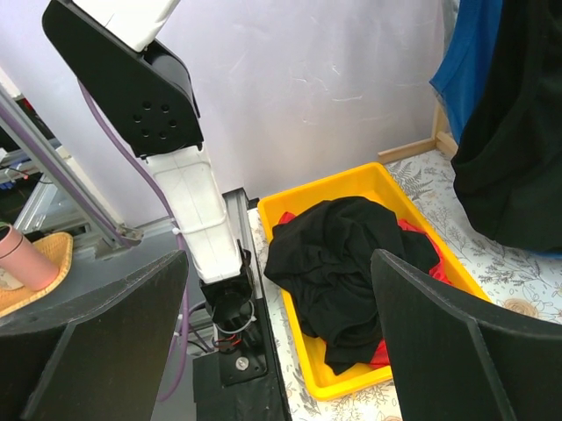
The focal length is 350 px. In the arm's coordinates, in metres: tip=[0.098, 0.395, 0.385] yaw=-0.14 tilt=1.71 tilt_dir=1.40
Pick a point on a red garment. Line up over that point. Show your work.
Red garment: at (379, 360)
Spot straight below the gripper: below the picture
Gap right in the picture: about 0.049 m
Gap up in the picture: about 0.104 m
Picture right, in the arm's axes = (cos(yaw), sin(yaw)) = (cos(-0.14), sin(-0.14)) = (0.990, -0.140)
Picture up, in the arm's axes = (-sin(yaw), cos(yaw)) = (0.140, 0.990)
Move = gap right * picture right + gap up * picture up = 0.049 * (0.990, -0.140) + 0.104 * (0.140, 0.990) = (0.063, 0.096) m
Goal = tip + move = (0.098, 0.395) + (0.063, 0.096) = (0.161, 0.491) m
Length of the move = sqrt(0.063^2 + 0.096^2) = 0.115 m
Already lined up (within 0.02 m)? 0.115 >= 0.02, so no
